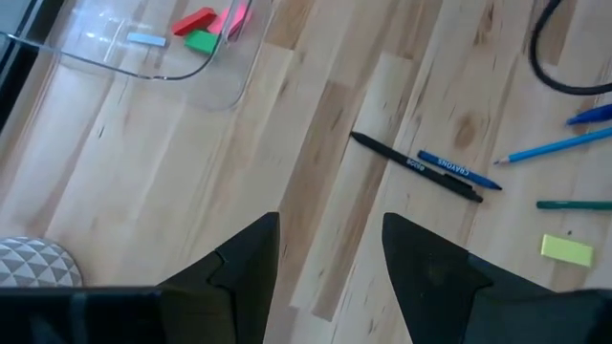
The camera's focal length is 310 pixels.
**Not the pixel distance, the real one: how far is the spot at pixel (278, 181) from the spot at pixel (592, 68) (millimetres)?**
about 338 mm

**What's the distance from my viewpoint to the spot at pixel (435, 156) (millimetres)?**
about 306 mm

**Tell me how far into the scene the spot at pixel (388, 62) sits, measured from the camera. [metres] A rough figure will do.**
about 0.32 m

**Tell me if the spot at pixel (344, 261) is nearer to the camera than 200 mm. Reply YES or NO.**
NO

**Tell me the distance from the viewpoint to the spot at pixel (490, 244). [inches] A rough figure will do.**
about 12 in

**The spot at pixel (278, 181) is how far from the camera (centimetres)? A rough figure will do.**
about 32 cm

